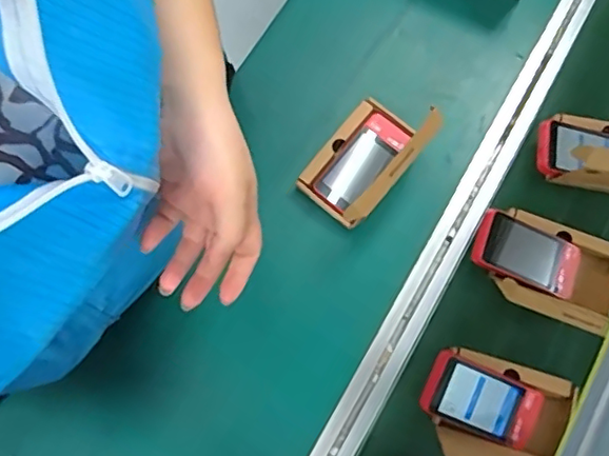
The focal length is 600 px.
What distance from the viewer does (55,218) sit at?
312mm

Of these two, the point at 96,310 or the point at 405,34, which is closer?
the point at 96,310

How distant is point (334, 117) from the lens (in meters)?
0.717

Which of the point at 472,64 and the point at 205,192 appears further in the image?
the point at 472,64

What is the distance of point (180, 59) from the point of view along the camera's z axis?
0.401 metres

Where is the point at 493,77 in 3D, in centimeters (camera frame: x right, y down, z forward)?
(23.3, -18.6, 71.5)

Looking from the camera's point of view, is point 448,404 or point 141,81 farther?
point 448,404

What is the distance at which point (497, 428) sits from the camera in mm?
628

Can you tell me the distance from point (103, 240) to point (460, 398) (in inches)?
16.31

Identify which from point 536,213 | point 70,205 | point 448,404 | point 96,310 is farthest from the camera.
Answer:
point 536,213

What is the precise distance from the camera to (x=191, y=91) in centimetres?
40.1

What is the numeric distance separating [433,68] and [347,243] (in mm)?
242

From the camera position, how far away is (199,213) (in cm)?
45.9

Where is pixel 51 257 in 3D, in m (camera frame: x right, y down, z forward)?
(-0.129, 0.014, 0.320)

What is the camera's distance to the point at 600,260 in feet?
2.231

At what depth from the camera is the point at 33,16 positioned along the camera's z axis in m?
0.224

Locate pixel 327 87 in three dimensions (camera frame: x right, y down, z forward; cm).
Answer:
(2.9, -18.0, 75.7)

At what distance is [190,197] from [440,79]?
0.400 meters

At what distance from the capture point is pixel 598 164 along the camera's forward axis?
1.952 ft

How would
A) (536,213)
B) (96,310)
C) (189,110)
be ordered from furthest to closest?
1. (536,213)
2. (96,310)
3. (189,110)

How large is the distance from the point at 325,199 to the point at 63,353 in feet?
0.995

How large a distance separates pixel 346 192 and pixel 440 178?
11.9 cm

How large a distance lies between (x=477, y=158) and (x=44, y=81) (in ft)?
1.825
